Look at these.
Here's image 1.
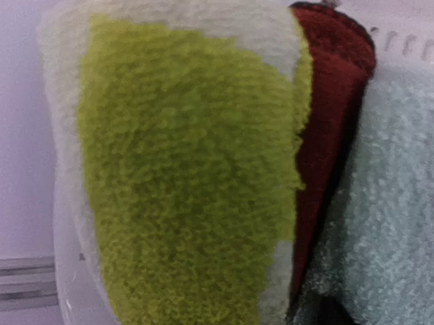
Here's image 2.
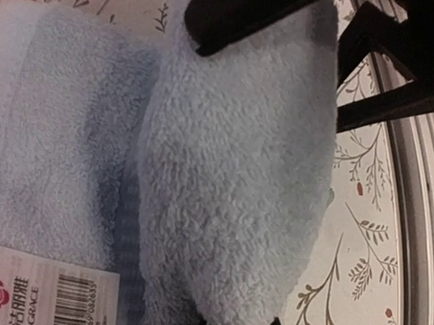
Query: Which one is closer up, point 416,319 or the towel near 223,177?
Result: the towel near 223,177
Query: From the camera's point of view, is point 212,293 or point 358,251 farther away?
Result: point 358,251
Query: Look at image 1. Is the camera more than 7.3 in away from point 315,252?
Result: no
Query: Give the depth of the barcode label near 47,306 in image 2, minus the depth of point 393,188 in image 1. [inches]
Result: 1.0 in
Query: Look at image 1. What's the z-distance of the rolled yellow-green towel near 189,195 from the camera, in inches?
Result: 2.1 in
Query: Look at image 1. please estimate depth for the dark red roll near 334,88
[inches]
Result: 3.1 in
